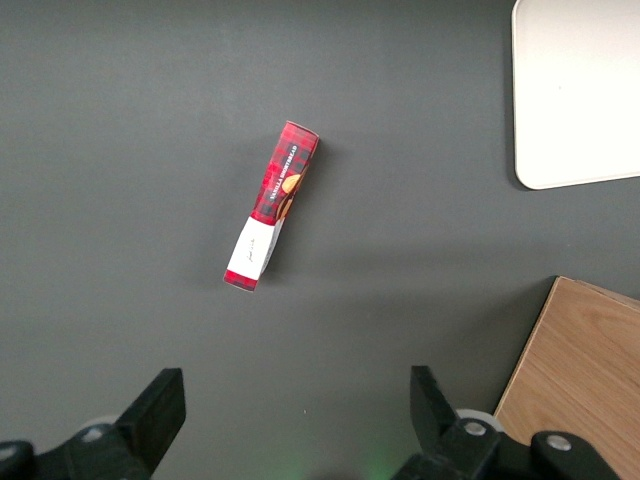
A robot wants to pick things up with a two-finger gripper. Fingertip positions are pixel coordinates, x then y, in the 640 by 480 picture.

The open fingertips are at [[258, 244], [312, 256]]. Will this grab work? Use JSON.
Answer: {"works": false, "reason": "finger_hits_object"}

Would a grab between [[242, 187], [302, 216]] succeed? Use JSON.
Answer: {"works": true}

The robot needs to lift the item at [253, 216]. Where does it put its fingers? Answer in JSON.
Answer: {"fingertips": [[249, 197], [291, 215]]}

